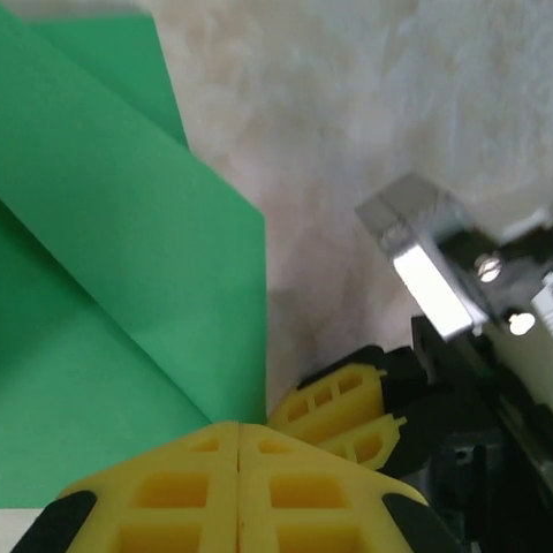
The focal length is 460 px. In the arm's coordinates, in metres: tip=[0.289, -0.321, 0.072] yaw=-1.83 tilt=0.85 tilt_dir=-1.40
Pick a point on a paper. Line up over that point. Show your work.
Paper: pixel (82, 288)
Where the gripper would land: (107, 380)
Offset right in the image ≈ -0.007 m
Offset up in the image ≈ 0.028 m
Image right, in the arm's axes = (cos(yaw), sin(yaw)) = (cos(-1.83), sin(-1.83)) = (-0.256, -0.967)
Image up, in the arm's axes = (-sin(yaw), cos(yaw)) = (0.967, -0.256)
Move = offset right × image right + offset up × image up = -0.007 × (-0.256, -0.967) + 0.028 × (0.967, -0.256) = (0.029, 0.000) m
Target = tip + move = (0.289, -0.321) + (0.029, 0.000) = (0.318, -0.321) m
Length of the move = √(0.029² + 0.000²) = 0.029 m
Lined up before moving (within 0.02 m)? 0.029 ≥ 0.02, so no
